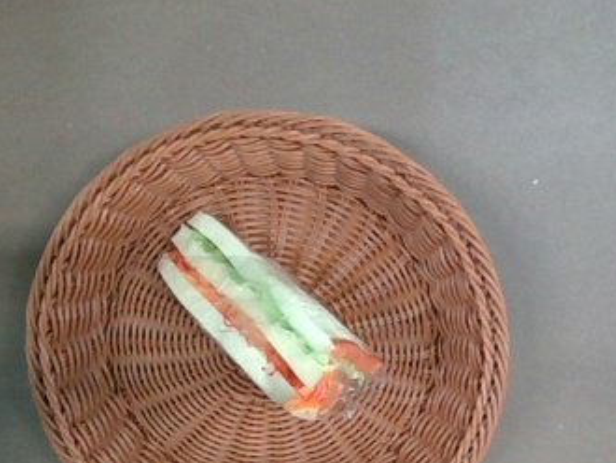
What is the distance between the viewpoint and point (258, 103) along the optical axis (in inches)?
18.50

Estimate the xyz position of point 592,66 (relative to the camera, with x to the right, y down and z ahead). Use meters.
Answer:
(0.176, -0.101, 0.461)

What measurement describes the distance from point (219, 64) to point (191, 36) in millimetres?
24

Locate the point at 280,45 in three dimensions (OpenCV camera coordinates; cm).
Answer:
(-1.7, -11.3, 46.6)

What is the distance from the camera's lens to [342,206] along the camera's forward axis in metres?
0.462

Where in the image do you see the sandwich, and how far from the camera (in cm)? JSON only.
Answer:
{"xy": [266, 318], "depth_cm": 37.8}

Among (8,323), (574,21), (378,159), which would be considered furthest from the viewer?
(8,323)

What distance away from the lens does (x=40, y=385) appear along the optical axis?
1.439 ft

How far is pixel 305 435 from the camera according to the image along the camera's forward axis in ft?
1.566

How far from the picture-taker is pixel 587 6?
458mm

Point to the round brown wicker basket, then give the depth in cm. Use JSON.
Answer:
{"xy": [88, 406], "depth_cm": 46.0}

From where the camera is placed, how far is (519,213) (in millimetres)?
471

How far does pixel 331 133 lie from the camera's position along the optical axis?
415mm

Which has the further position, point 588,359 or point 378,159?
point 588,359

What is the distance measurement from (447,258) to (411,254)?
1.46 inches

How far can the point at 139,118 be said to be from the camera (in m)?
0.474

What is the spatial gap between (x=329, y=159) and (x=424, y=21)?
109mm

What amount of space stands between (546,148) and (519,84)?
0.043m

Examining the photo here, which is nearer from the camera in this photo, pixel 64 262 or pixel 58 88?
pixel 64 262
